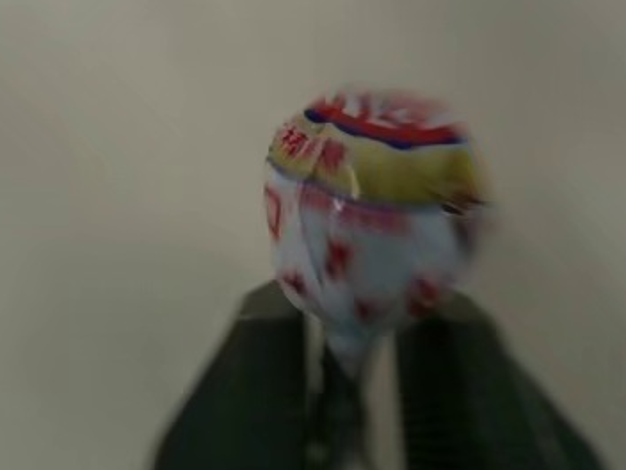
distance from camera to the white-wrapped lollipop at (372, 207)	0.07 m
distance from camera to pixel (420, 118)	0.08 m
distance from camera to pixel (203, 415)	0.07 m
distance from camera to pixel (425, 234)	0.08 m
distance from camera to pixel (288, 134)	0.09 m
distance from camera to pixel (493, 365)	0.07 m
